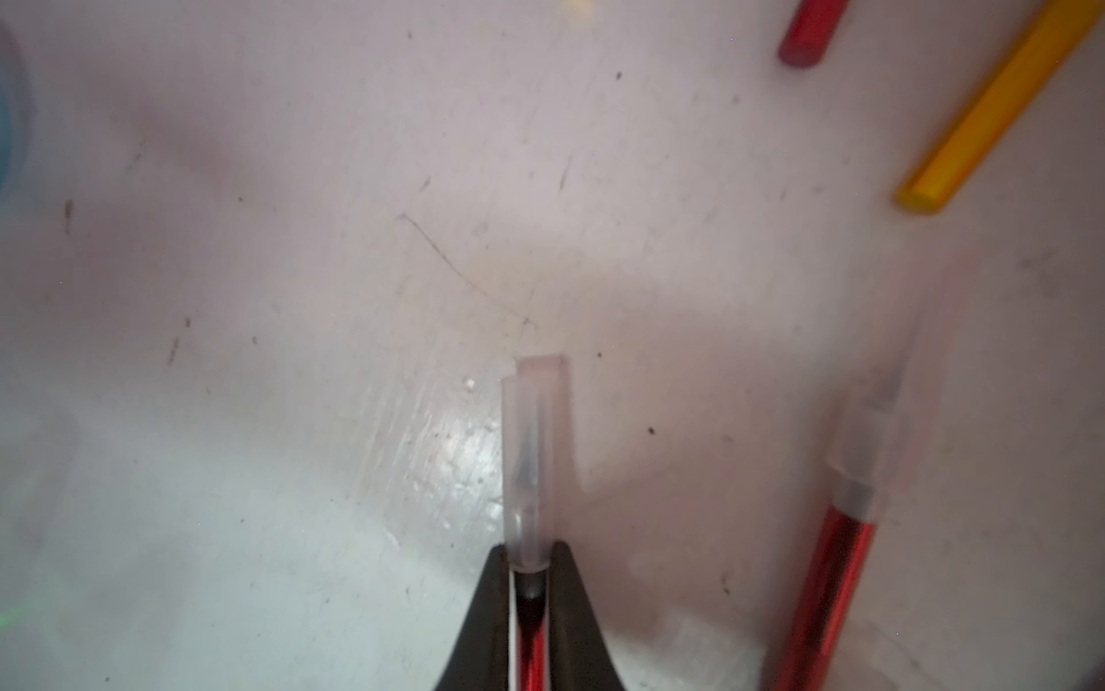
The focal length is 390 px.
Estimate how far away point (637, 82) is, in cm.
8.1
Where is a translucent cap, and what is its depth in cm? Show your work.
Pixel: (535, 390)
Endpoints: (503, 464), (555, 464)
Apparent size = 555 - 503 = 52 px
Physical size: about 1.3 cm
Depth = focal length * physical size / apparent size = 390 * 1.3 / 52 = 9.8 cm
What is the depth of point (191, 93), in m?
0.11
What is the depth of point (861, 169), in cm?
7.4
